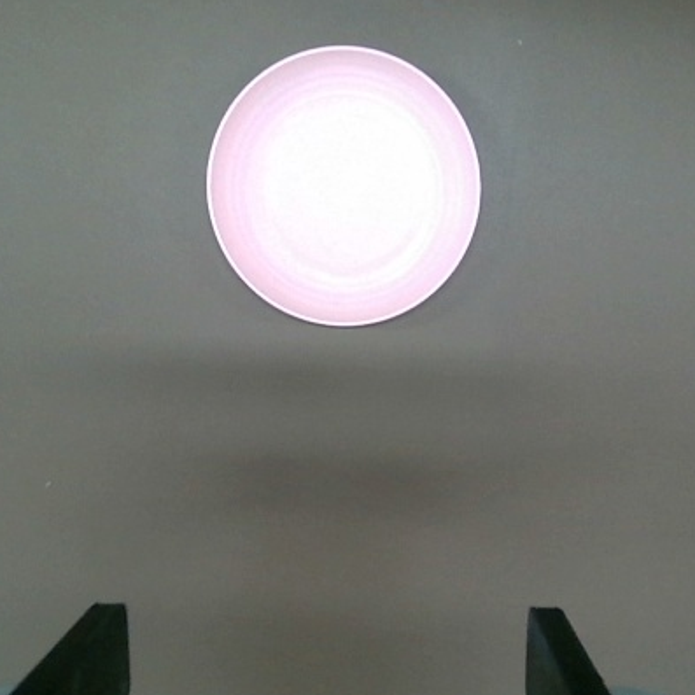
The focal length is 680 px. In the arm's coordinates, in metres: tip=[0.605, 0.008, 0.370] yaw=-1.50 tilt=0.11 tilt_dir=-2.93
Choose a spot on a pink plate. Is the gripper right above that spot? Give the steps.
Pink plate: at (345, 168)
Going straight down, the gripper lands at: (352, 352)
Gap right in the image ≈ -0.001 m
Gap up in the image ≈ 0.139 m
Image right, in the arm's axes = (cos(yaw), sin(yaw)) = (cos(-1.50), sin(-1.50)) = (0.071, -0.997)
Image up, in the arm's axes = (-sin(yaw), cos(yaw)) = (0.997, 0.071)
Move = gap right × image right + gap up × image up = -0.001 × (0.071, -0.997) + 0.139 × (0.997, 0.071) = (0.139, 0.011) m
Target = tip + move = (0.605, 0.008) + (0.139, 0.011) = (0.744, 0.019) m
Length of the move = √(0.139² + 0.011²) = 0.139 m
Lined up (within 0.02 m)? 0.139 ≥ 0.02, so no
